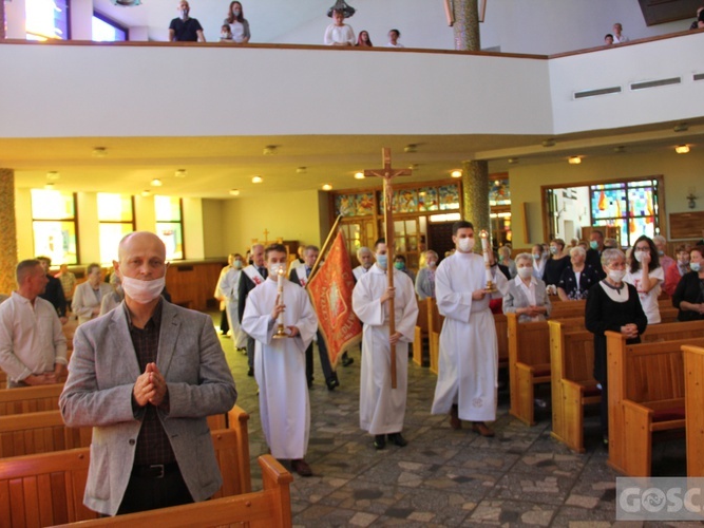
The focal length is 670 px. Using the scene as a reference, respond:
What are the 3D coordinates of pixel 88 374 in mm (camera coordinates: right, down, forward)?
(-928, 388, 2360)

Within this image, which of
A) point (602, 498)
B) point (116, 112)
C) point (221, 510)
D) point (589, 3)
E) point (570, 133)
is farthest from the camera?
point (589, 3)

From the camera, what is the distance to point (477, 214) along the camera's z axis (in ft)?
42.3

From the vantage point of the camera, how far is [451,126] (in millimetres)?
10152

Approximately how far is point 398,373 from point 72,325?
4.67 meters

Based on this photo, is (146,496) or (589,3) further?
(589,3)

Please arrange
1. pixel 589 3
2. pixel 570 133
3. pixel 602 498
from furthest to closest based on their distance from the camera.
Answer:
pixel 589 3 > pixel 570 133 > pixel 602 498

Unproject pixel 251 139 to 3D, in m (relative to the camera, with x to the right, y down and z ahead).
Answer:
(-1.50, -1.86, 10.01)

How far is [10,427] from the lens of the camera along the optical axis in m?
3.70

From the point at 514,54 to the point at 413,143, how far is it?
2.07 m

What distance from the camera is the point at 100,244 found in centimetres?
1768

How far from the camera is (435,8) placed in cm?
1550

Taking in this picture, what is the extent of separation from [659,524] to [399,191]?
14732mm

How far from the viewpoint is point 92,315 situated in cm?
860

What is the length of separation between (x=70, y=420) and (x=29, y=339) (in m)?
2.69

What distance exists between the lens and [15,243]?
11.1 meters

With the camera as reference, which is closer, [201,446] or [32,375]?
[201,446]

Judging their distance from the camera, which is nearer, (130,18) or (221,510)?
(221,510)

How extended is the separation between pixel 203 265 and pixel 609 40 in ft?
40.3

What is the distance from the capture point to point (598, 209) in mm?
14740

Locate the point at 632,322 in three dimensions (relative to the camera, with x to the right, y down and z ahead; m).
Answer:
(2.16, 0.45, 5.11)

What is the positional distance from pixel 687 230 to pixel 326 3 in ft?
32.4

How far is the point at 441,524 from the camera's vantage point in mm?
4110
